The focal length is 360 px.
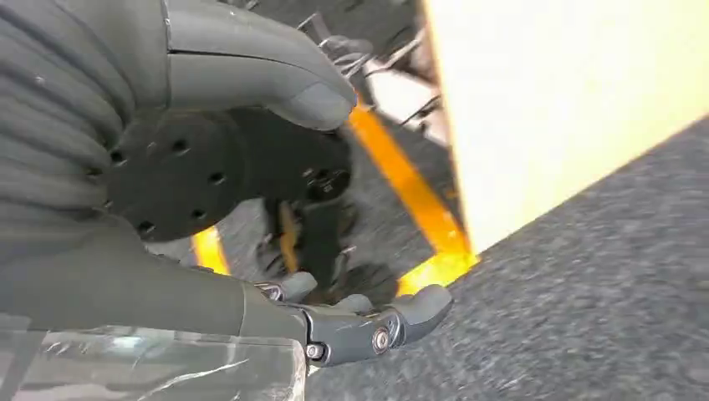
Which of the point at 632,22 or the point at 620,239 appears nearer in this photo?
the point at 632,22

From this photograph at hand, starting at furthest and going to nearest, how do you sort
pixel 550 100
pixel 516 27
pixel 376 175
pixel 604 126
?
pixel 376 175 → pixel 604 126 → pixel 550 100 → pixel 516 27

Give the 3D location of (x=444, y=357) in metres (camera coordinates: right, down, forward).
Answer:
(0.147, 0.254, 0.593)

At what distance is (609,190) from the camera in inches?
24.98

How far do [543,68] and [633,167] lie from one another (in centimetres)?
41.3

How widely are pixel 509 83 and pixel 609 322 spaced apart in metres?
0.42

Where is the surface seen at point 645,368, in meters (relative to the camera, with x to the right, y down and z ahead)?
(0.412, 0.234, 0.508)

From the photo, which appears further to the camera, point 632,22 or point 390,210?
point 390,210

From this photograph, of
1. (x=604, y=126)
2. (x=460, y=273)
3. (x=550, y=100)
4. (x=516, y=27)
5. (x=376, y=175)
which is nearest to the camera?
(x=516, y=27)

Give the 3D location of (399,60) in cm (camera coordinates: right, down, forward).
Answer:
(10.1, -32.7, 82.6)

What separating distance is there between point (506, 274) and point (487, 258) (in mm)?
42

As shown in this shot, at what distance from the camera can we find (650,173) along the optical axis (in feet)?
2.05

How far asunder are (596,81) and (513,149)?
0.12 meters

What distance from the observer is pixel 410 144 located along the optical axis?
32.54 inches

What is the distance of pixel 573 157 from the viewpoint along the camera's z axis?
21.18 inches

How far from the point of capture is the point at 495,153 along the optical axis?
1.458 feet

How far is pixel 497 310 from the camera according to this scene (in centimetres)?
60.0

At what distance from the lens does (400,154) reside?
31.97 inches

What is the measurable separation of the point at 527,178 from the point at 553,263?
0.599 feet

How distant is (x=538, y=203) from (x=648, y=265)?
188 millimetres

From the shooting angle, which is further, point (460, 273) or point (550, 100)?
point (460, 273)

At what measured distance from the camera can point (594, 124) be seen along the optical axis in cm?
49.3

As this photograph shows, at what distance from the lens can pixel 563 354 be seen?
0.54 metres
